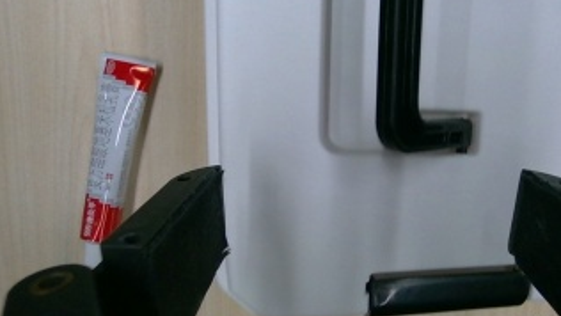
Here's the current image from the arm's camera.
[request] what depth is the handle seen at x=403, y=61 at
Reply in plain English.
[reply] From the viewpoint of this photo, the handle seen at x=403, y=61 is 12.2 centimetres away.
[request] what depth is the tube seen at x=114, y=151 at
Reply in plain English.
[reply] From the viewpoint of this photo, the tube seen at x=114, y=151 is 23.8 centimetres away.
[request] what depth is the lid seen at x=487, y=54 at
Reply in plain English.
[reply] From the viewpoint of this photo, the lid seen at x=487, y=54 is 13.9 centimetres away.
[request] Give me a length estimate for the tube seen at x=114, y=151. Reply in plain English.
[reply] The true length of the tube seen at x=114, y=151, not its pixel size, is 11.9 centimetres.
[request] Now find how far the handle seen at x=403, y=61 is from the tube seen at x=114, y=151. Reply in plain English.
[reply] The vector from the tube seen at x=114, y=151 to the handle seen at x=403, y=61 has a length of 19.6 centimetres.
